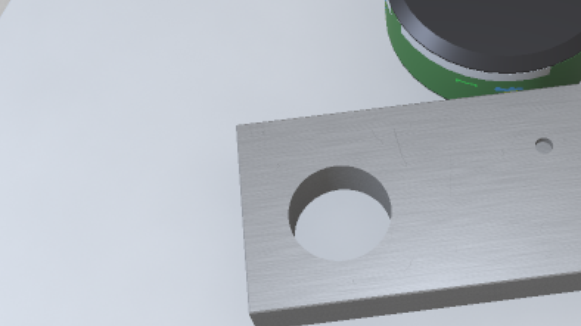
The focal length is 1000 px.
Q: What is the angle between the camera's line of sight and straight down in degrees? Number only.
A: 27
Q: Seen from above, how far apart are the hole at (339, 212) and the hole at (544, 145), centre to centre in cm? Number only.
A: 7.3
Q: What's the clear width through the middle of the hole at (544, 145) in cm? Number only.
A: 0.6
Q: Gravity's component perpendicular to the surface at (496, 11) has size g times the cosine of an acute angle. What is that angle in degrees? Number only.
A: 0
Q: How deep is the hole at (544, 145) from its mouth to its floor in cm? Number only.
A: 0.3
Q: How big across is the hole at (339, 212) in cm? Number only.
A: 3.4
